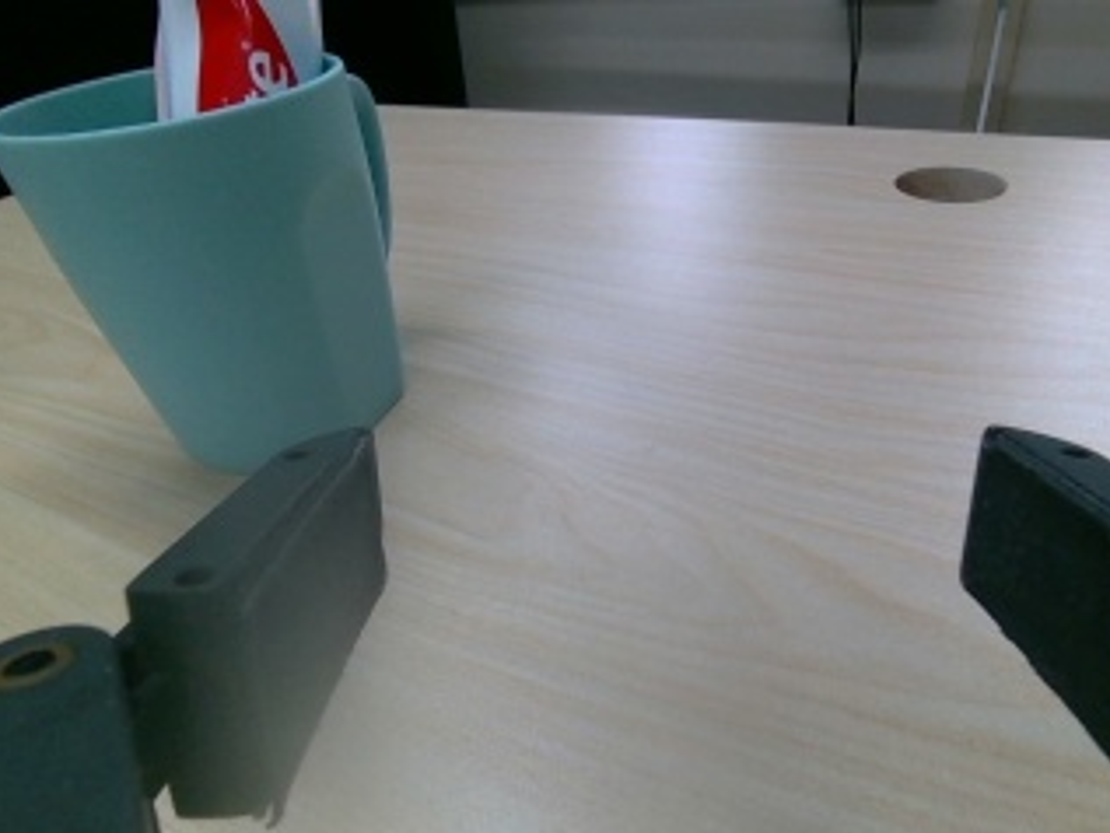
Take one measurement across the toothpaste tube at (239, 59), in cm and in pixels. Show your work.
Actual span ≈ 4.2 cm
Opposite edges: (155, 59), (320, 59)
Apparent span = 320 - 155 = 165 px
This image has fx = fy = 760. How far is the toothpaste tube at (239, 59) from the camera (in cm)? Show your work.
Distance = focal length · actual span / apparent span = 760 · 4.2 / 165 = 19.3 cm
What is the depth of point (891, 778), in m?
0.13
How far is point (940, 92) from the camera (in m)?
1.24
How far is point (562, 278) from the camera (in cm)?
31.2
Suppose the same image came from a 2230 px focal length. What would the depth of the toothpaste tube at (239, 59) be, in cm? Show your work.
Distance = focal length · actual span / apparent span = 2230 · 4.2 / 165 = 56.8 cm
